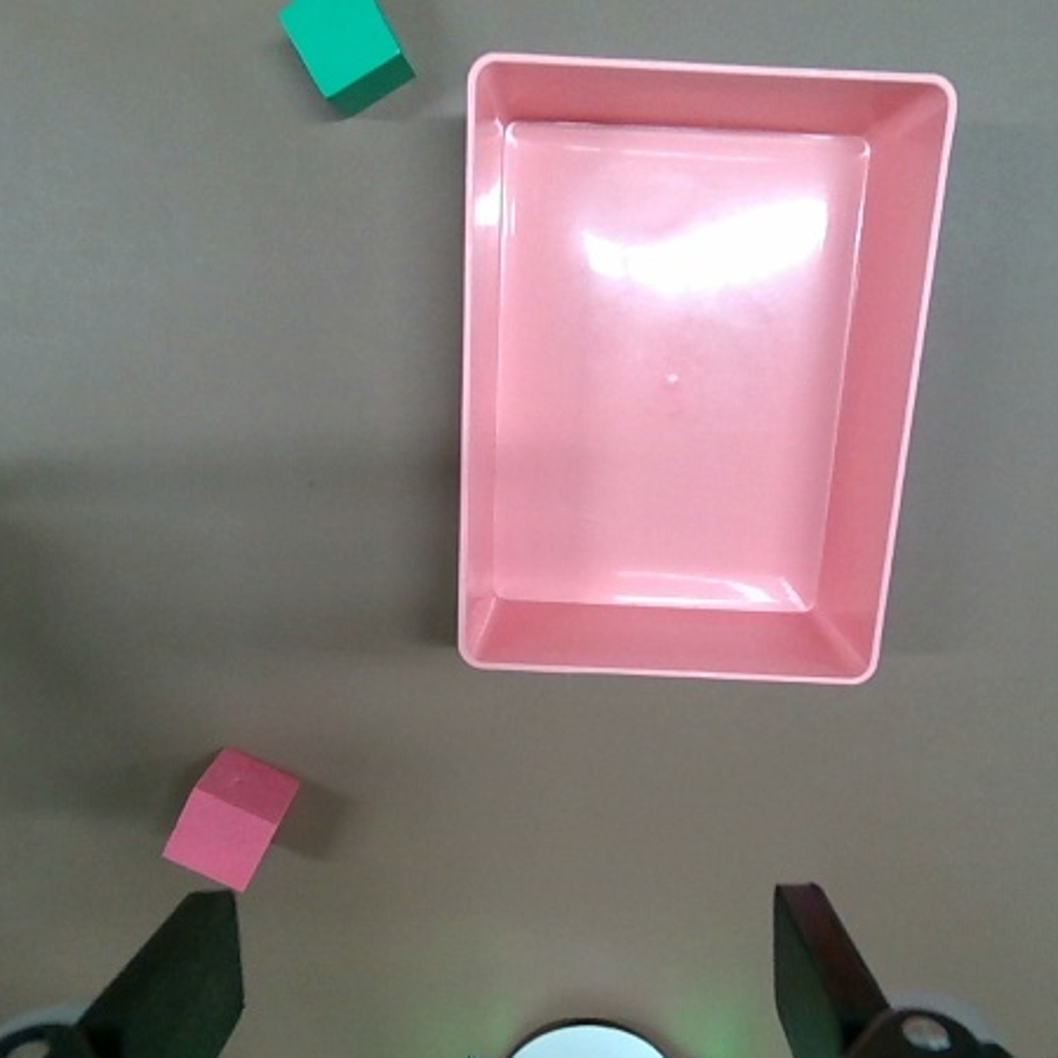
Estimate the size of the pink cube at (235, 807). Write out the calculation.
Actual span ≈ 8.3 cm
Edge pixels: (203, 873), (260, 759)
Span in pixels = √((260 - 203)² + (873 - 759)²) = 127 px
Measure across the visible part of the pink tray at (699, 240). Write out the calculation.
Actual span ≈ 32.5 cm
Edge pixels: (683, 674), (713, 66)
Span in pixels = √((713 - 683)² + (674 - 66)²) = 609 px
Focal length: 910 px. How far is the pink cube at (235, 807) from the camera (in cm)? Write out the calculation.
Depth = focal length × actual span / span in pixels = 910 × 8.3 / 127 = 59.5 cm
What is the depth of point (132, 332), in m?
0.575
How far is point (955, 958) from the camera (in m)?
0.695
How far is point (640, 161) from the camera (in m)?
0.541
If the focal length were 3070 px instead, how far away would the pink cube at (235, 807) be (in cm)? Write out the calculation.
Depth = focal length × actual span / span in pixels = 3070 × 8.3 / 127 = 200.6 cm
